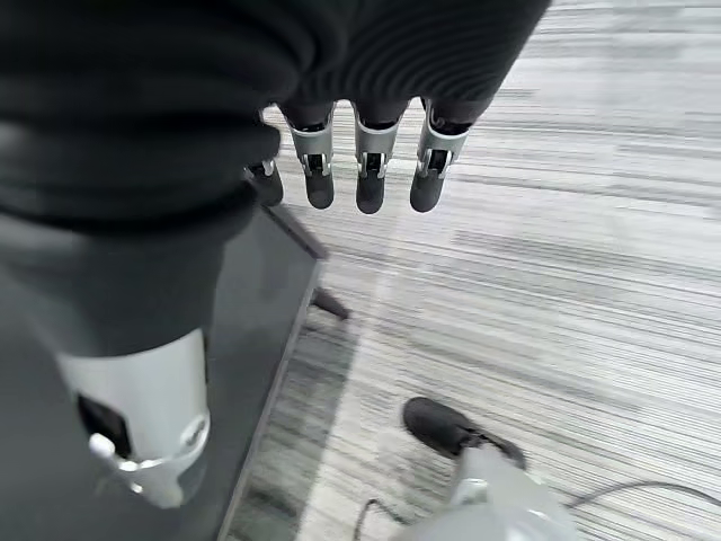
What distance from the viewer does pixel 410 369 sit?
2.069 feet

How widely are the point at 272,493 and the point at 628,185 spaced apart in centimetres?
81.3

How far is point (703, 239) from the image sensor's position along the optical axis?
21.22 inches

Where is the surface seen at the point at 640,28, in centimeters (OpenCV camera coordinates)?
(56.5, -48.4, 65.7)

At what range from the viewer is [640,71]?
63.7cm

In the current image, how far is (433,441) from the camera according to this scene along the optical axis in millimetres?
569

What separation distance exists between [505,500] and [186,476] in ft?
0.96

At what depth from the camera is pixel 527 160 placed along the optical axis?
0.67m

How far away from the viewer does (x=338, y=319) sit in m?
0.71

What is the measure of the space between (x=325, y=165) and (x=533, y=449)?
0.57 m

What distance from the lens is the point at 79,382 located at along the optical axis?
0.06 meters

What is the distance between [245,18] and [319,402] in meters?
0.67

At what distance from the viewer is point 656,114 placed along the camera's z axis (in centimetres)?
60.9

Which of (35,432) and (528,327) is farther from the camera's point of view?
(528,327)

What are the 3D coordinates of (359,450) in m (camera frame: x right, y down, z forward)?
(0.033, 0.284, 0.614)

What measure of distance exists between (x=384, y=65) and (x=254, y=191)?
0.03 m

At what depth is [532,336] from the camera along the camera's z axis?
584 mm

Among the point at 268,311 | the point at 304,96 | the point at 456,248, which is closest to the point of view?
the point at 304,96

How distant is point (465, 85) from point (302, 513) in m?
0.69

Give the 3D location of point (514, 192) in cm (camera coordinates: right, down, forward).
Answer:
(32.5, -17.6, 66.6)

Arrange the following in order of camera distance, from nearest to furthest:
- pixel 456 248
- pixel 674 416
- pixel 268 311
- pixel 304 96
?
pixel 304 96
pixel 268 311
pixel 674 416
pixel 456 248

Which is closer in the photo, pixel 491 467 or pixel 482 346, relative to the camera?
pixel 491 467
